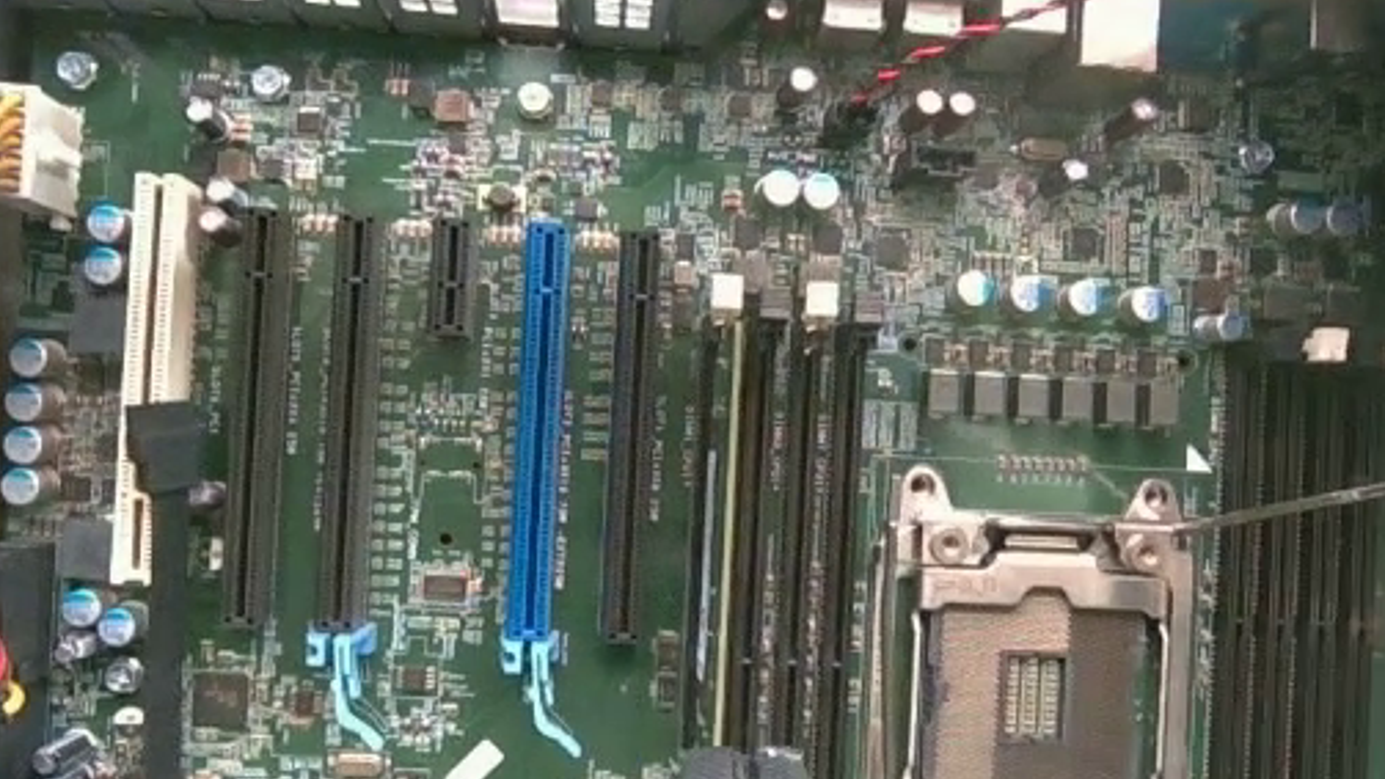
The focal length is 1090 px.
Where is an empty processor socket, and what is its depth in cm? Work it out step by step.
Position in the image: (1031, 684)
Endpoints: (913, 680), (1191, 685)
Size in the image = sqrt((1191 - 913)^2 + (685 - 680)^2) = 278 px
Actual size: about 6.7 cm
Depth = focal length * actual size / size in the image = 1090 * 6.7 / 278 = 26.3 cm
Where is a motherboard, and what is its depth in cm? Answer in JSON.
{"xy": [463, 425], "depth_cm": 24.3}
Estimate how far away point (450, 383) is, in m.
0.24
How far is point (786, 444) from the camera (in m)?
0.24
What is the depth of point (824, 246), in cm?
24.9
